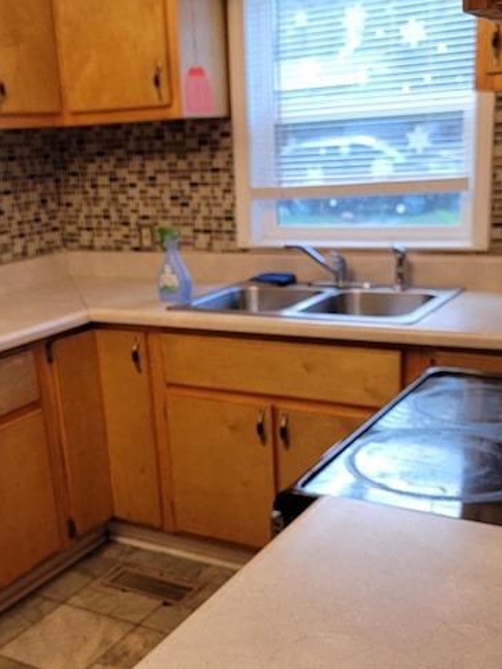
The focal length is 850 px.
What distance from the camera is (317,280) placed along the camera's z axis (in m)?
3.06

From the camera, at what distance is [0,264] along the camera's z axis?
127 inches

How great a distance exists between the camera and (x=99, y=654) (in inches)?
93.3

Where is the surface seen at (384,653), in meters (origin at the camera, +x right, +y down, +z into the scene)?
(0.14, 0.33, 0.86)

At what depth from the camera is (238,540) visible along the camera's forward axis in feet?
9.07

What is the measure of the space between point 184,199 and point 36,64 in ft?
2.29

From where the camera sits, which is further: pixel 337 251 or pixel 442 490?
pixel 337 251

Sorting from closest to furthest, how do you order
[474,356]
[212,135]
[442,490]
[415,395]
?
[442,490]
[415,395]
[474,356]
[212,135]

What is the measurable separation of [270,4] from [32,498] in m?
1.86

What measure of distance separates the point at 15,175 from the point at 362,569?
2681 millimetres

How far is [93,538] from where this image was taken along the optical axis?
303cm

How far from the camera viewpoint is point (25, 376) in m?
2.60

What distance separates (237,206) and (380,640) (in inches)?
96.2

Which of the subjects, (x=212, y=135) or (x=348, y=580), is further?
(x=212, y=135)

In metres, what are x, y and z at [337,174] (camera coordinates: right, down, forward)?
(0.30, -0.56, 3.07)

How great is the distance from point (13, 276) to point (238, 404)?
1.17 metres

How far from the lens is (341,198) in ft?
10.1

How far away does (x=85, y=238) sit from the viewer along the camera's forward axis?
11.6 feet

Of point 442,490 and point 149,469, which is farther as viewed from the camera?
point 149,469

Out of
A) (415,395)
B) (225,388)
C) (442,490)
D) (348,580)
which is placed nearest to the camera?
(348,580)

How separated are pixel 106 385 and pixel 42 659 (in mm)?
929

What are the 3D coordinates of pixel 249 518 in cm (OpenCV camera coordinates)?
(0, 60, 272)

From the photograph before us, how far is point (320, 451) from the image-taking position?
254cm
